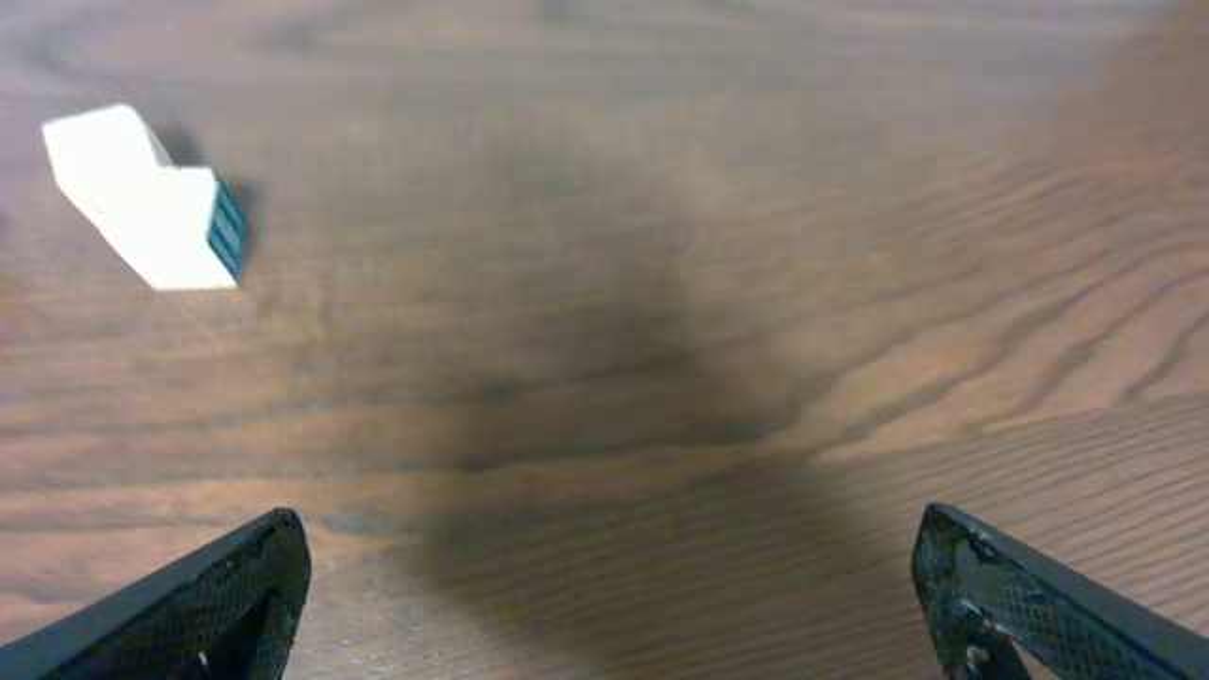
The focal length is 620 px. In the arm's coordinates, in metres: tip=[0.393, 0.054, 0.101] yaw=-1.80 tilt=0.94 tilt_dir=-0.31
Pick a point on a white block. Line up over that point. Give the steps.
White block: pixel (161, 208)
Where the gripper would land: (563, 621)
Offset right in the picture: about -0.145 m
Offset up in the picture: about 0.125 m
Picture right, in the arm's axes = (cos(yaw), sin(yaw)) = (cos(-1.80), sin(-1.80)) = (-0.227, -0.974)
Picture up, in the arm's axes = (-sin(yaw), cos(yaw)) = (0.974, -0.227)
Move = offset right * picture right + offset up * picture up = -0.145 * (-0.227, -0.974) + 0.125 * (0.974, -0.227) = (0.155, 0.113) m
New position = tip + move = (0.393, 0.054) + (0.155, 0.113) = (0.548, 0.167) m
Length of the move = sqrt(0.155^2 + 0.113^2) = 0.192 m
Lined up before the move (within 0.02 m)? 0.192 >= 0.02, so no
